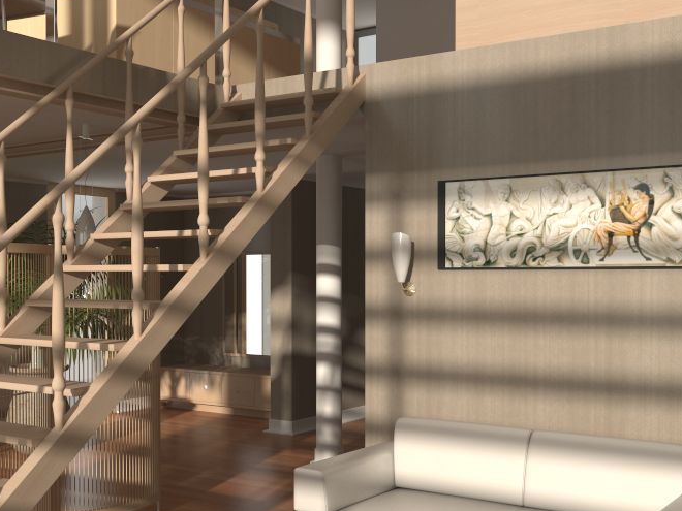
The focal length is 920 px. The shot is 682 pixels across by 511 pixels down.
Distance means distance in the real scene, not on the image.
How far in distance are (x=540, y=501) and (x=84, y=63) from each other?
10.7 feet

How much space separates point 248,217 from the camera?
446 centimetres

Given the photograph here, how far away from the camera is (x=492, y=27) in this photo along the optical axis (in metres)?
5.16

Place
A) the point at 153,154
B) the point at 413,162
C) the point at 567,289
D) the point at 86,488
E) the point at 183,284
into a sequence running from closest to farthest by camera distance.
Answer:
1. the point at 183,284
2. the point at 567,289
3. the point at 413,162
4. the point at 86,488
5. the point at 153,154

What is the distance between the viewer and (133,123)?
3.85 m

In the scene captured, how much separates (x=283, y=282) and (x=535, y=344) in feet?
13.3

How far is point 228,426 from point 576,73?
537 cm

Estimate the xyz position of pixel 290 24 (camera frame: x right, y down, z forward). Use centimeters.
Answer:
(-68, -311, 1246)

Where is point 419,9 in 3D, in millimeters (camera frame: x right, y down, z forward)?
(780, -2467, 9343)

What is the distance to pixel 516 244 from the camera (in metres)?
4.83

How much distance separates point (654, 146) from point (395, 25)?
543 centimetres

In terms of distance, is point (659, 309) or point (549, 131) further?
point (549, 131)

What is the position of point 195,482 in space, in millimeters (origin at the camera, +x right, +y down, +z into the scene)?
(-1031, 1615, 6423)

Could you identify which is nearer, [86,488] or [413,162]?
[413,162]

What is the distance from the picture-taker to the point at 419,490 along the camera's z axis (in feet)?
15.0

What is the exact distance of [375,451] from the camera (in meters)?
4.62

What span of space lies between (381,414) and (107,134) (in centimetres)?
283

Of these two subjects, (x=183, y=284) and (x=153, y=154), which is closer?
(x=183, y=284)

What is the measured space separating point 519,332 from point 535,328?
94 mm

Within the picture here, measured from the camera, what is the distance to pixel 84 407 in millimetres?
3580

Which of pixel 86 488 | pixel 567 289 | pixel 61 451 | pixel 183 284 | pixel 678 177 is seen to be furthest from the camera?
pixel 86 488

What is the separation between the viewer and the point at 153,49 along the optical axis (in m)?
6.85

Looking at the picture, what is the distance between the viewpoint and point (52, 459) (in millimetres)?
3442
